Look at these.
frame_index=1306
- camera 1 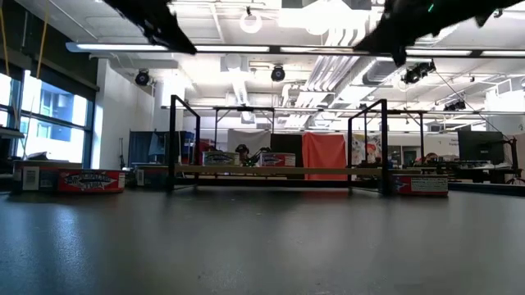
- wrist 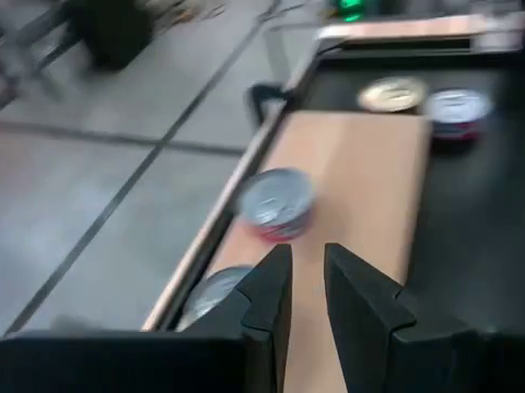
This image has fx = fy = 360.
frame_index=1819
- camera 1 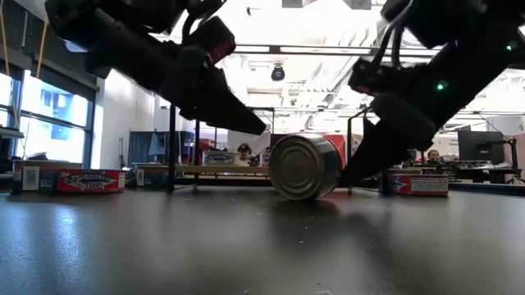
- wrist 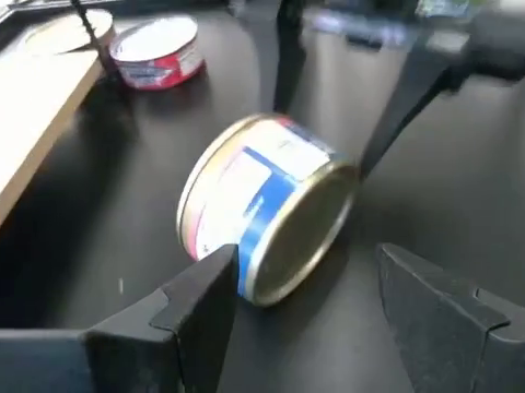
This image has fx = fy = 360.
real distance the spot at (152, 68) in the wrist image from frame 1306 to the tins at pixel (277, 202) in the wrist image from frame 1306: 3.05 m
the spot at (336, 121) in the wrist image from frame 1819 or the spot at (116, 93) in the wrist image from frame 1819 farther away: the spot at (116, 93) in the wrist image from frame 1819
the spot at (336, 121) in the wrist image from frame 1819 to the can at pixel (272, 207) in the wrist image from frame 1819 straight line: 0.16 m
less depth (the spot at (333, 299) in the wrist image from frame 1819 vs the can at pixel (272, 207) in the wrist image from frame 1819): the can at pixel (272, 207) in the wrist image from frame 1819
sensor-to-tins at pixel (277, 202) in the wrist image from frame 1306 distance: 0.39 m
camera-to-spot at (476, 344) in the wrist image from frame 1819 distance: 0.06 m
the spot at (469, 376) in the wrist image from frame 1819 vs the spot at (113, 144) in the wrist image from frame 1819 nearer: the spot at (469, 376) in the wrist image from frame 1819
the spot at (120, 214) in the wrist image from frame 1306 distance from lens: 1.95 m
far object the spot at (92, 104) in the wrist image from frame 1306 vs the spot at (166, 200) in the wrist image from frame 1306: the spot at (92, 104) in the wrist image from frame 1306
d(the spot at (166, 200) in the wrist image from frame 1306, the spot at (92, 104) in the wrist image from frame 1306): 1.51 m
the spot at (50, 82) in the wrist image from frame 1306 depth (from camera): 3.30 m
